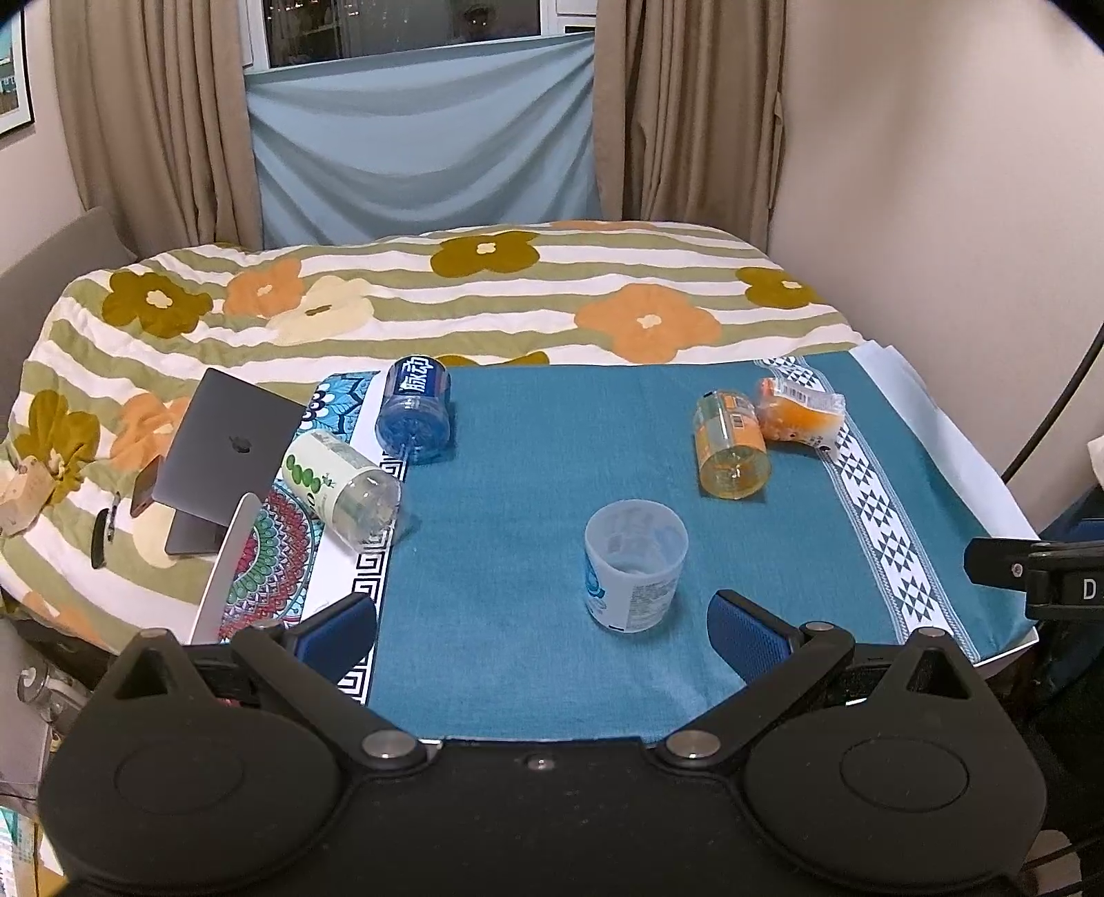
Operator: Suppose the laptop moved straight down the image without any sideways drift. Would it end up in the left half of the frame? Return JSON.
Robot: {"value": "yes"}
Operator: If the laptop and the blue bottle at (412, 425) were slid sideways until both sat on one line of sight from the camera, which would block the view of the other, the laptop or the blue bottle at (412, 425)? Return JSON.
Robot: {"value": "the blue bottle"}
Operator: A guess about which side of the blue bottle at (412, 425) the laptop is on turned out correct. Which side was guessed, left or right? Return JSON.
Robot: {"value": "left"}
